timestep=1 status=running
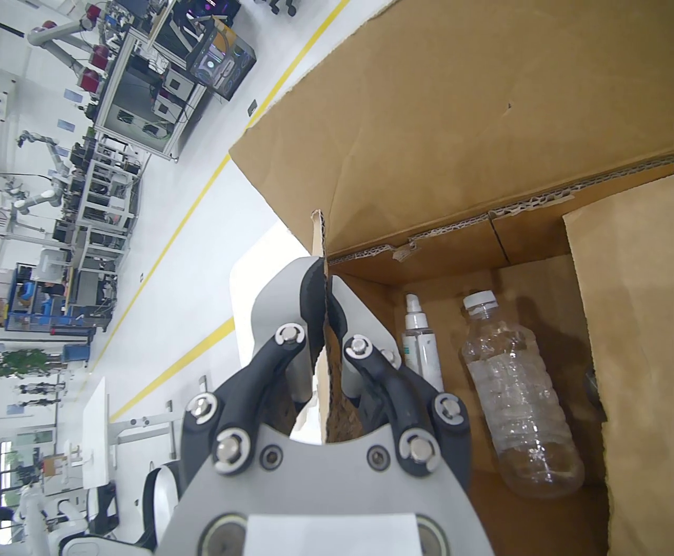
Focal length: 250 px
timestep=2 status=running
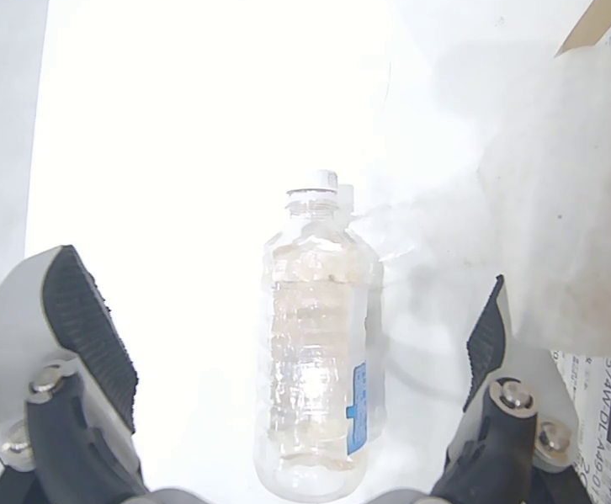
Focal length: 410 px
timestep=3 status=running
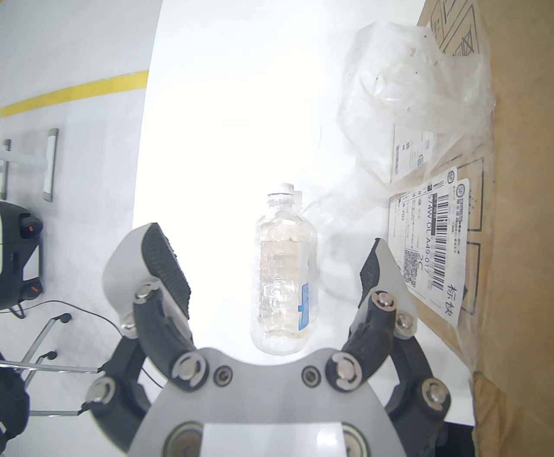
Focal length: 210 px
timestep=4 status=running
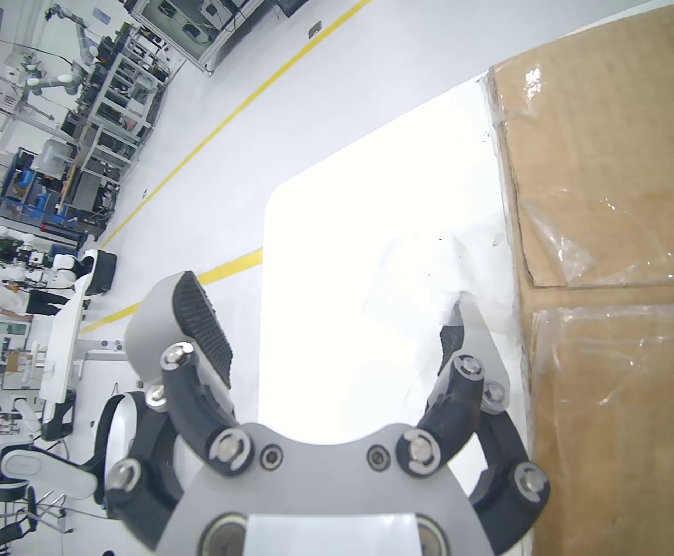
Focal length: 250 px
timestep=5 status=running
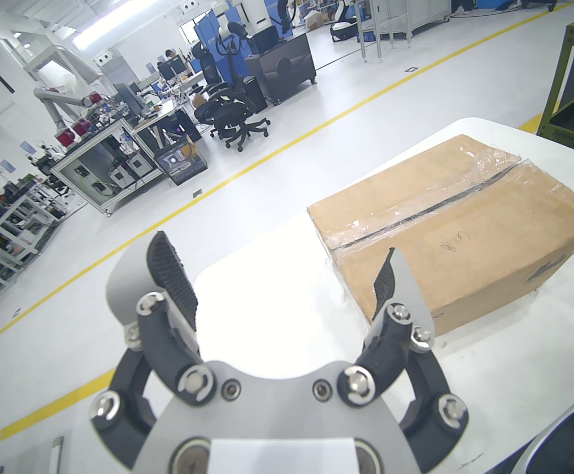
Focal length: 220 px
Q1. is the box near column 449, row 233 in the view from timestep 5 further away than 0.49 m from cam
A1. nope

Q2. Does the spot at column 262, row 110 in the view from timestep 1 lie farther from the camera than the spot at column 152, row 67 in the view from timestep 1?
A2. nope

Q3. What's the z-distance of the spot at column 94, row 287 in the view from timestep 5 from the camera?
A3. The depth is 1.96 m.

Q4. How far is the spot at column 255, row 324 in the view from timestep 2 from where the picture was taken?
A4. I'd say 0.27 m.

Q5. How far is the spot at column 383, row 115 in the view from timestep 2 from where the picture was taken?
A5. Looks like 0.25 m.

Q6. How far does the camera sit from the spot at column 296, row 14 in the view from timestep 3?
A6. That's 0.25 m.

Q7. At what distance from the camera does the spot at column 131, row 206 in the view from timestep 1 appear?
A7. 3.99 m from the camera.

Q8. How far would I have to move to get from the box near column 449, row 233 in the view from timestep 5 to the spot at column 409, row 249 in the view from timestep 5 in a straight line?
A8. Roughly 0.05 m.

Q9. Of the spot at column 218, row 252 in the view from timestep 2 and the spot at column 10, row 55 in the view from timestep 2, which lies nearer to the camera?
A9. I'd say the spot at column 218, row 252 in the view from timestep 2.

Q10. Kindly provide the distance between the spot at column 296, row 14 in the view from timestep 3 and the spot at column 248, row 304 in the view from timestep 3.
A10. It comes to 0.39 m.

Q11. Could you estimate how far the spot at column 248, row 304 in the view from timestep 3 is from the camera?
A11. 0.28 m.

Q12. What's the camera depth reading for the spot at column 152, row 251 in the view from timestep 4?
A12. About 2.40 m from the camera.

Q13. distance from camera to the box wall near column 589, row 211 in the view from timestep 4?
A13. Roughly 0.09 m from the viewpoint.

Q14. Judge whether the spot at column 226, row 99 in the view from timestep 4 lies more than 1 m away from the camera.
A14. yep

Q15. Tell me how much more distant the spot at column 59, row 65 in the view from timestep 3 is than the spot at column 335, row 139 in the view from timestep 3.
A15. Around 0.96 m deeper.

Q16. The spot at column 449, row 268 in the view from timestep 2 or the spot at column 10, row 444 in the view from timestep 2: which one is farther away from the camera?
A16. That's the spot at column 449, row 268 in the view from timestep 2.

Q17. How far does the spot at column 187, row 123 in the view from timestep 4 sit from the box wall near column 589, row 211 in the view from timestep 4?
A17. About 3.52 m.

